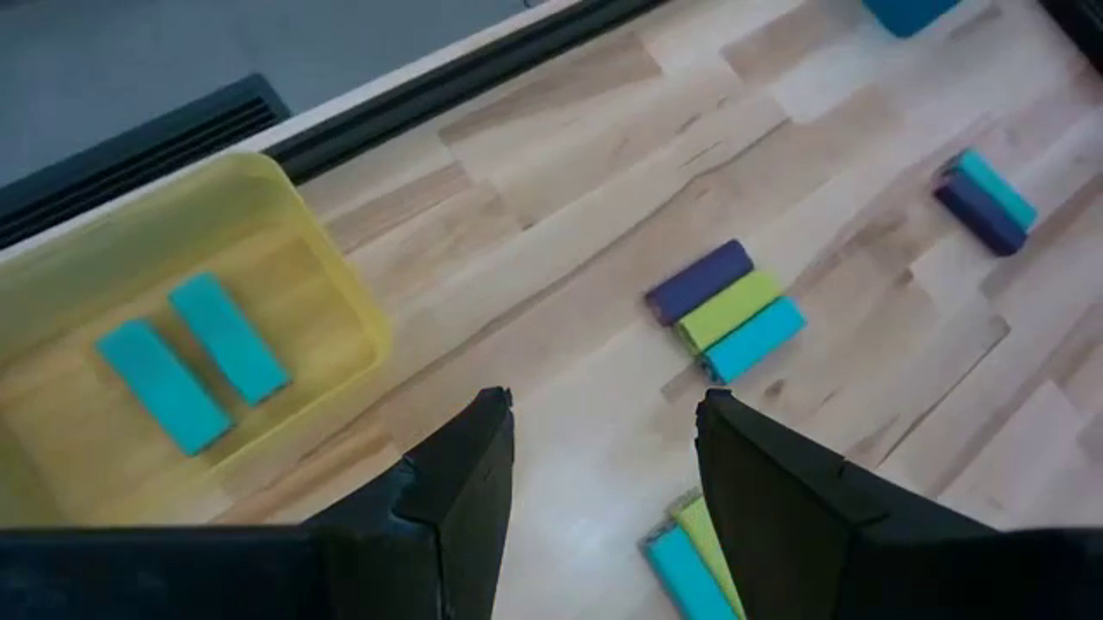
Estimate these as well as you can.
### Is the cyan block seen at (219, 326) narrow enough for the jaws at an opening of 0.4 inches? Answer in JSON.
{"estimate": false}

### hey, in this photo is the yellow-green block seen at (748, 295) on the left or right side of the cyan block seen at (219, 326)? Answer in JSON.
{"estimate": "right"}

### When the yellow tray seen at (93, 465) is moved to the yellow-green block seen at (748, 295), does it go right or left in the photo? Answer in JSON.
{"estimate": "right"}

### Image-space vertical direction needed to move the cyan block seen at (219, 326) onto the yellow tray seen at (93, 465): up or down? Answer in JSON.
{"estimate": "down"}

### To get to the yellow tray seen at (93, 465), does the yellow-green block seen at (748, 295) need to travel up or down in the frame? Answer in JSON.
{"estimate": "down"}

